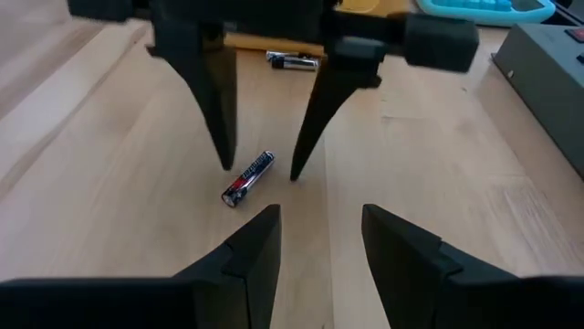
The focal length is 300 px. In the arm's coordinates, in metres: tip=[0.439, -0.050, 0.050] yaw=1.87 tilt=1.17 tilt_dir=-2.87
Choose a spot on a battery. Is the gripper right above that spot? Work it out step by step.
Battery: at (234, 195)
Where the gripper would land: (310, 278)
Error right in the picture ≈ -0.042 m
Error up in the picture ≈ 0.045 m
Picture right, in the arm's axes = (cos(yaw), sin(yaw)) = (cos(1.87), sin(1.87)) = (-0.295, 0.956)
Picture up, in the arm's axes = (-sin(yaw), cos(yaw)) = (-0.956, -0.295)
Move = error right × picture right + error up × picture up = -0.042 × (-0.295, 0.956) + 0.045 × (-0.956, -0.295) = (-0.031, -0.053) m
Goal = tip + move = (0.439, -0.050) + (-0.031, -0.053) = (0.408, -0.103) m
Distance to move = √((-0.031)² + (-0.053)²) = 0.061 m
Lined up (within 0.02 m)? 0.061 ≥ 0.02, so no
